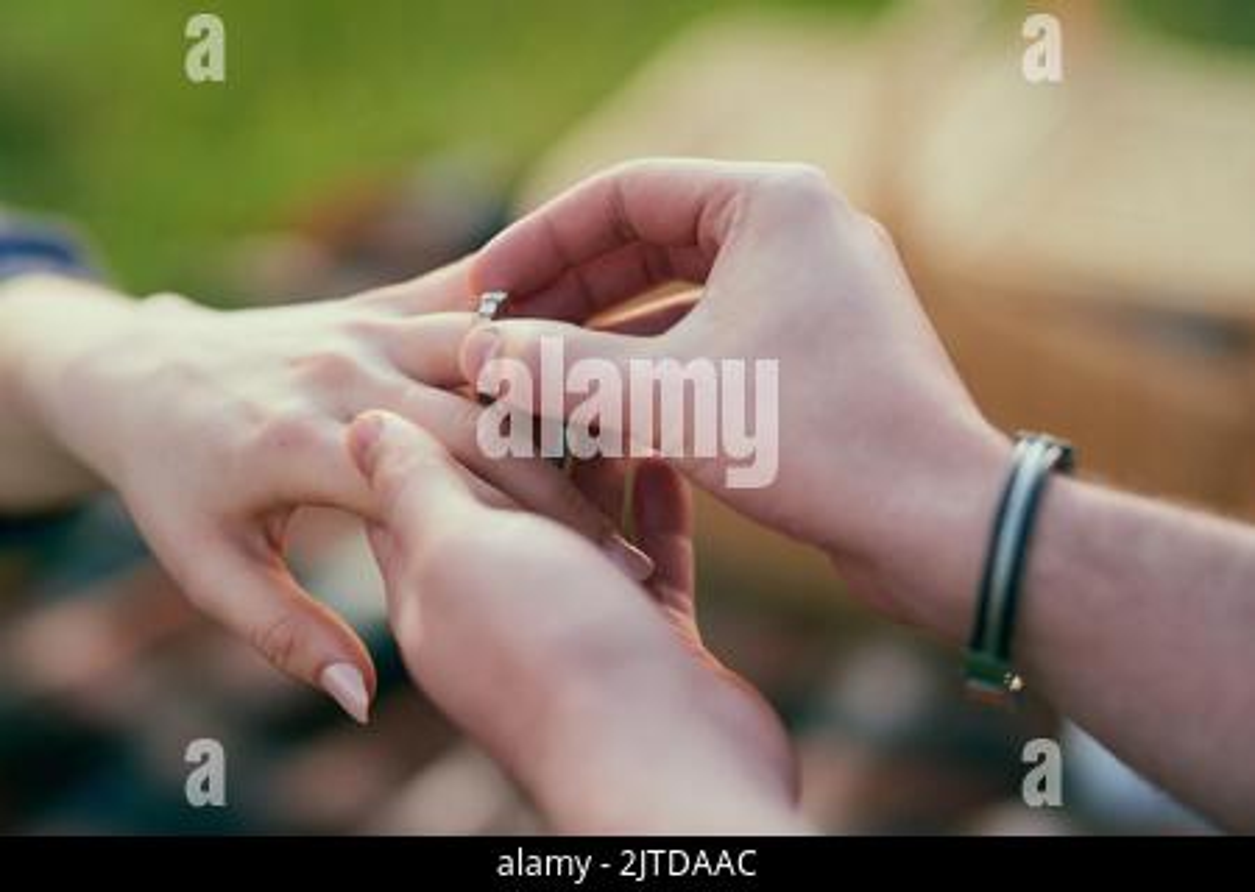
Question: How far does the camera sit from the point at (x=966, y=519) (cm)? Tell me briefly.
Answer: Maybe 64.5cm.

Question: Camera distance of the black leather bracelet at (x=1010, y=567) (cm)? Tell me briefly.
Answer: Estimated at 64.0cm.

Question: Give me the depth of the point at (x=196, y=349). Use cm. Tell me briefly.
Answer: Close to 77.7cm.

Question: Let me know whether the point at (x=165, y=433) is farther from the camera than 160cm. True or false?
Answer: false

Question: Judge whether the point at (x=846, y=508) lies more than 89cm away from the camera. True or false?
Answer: false

